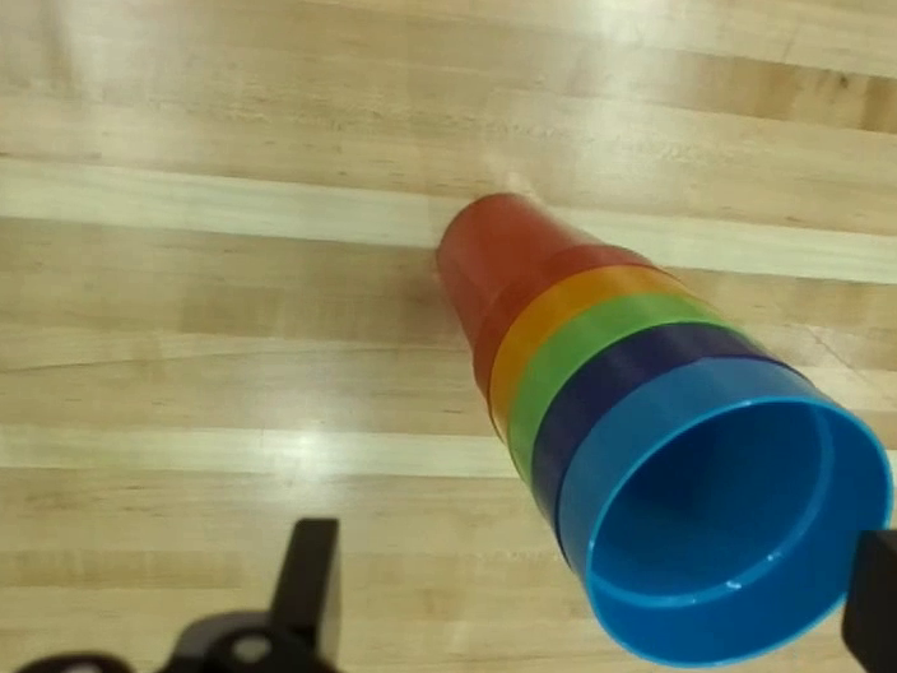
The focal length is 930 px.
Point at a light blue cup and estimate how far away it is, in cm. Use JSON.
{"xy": [725, 492], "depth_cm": 31.9}
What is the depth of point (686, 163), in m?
0.471
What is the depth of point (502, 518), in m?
0.556
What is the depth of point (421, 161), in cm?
44.6
